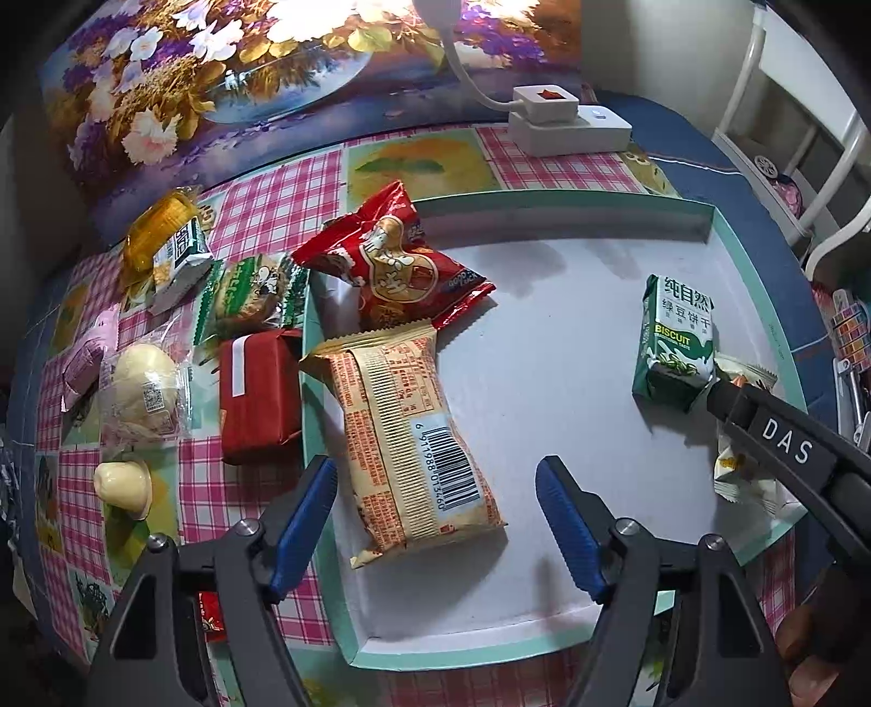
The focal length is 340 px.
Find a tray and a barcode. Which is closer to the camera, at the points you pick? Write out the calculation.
Tray: pixel (570, 261), depth ≈ 18.7 cm
Barcode: pixel (446, 460), depth ≈ 12.4 cm
Compare the depths: 12.4 < 18.7
Closer: barcode
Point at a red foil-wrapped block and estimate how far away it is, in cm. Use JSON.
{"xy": [261, 413], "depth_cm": 14.5}
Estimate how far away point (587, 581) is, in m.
0.06
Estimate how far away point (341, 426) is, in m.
0.16
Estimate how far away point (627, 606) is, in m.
0.05
